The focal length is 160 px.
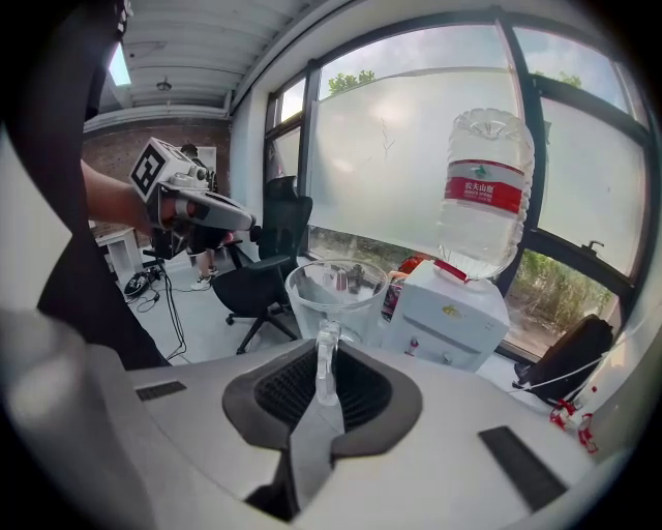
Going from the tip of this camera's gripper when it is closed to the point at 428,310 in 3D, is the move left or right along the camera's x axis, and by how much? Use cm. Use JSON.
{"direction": "right", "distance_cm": 26.7}

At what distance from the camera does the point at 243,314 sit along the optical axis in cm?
78.9

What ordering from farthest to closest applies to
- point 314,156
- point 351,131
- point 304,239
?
point 304,239 > point 314,156 > point 351,131

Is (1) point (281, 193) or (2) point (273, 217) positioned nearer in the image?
(1) point (281, 193)

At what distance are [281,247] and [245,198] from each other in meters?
1.50

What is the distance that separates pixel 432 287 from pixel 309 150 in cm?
162.6

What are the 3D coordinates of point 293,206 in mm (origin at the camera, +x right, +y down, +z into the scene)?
(-268, -383, 1034)

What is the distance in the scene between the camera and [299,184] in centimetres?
149.5

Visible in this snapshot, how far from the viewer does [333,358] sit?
0.10m

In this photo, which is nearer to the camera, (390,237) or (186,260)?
(390,237)

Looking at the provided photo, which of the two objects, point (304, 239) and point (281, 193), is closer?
point (281, 193)

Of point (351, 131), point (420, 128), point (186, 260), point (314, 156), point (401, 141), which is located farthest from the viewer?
point (186, 260)

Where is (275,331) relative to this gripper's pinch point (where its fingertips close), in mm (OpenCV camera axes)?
(-454, 525, 1073)

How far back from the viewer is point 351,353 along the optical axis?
0.277ft

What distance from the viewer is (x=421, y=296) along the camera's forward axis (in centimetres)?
37.8

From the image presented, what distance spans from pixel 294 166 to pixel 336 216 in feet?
2.92

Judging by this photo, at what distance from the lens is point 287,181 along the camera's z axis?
0.98m

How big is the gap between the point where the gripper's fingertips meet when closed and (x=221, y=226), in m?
0.19

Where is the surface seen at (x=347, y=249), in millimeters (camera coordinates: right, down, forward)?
(141, -107, 1425)

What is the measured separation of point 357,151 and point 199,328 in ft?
6.48

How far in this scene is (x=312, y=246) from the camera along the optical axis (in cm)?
175.7

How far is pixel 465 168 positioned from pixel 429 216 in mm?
661

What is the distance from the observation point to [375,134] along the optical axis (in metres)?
0.93

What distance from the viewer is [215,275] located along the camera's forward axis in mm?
1712

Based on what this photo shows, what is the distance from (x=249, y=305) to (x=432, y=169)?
1.35 m

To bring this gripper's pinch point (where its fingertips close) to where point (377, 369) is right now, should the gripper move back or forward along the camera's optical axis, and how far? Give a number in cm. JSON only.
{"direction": "back", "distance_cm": 3.8}

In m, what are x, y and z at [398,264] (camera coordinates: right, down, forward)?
(0.503, 0.022, 1.116)
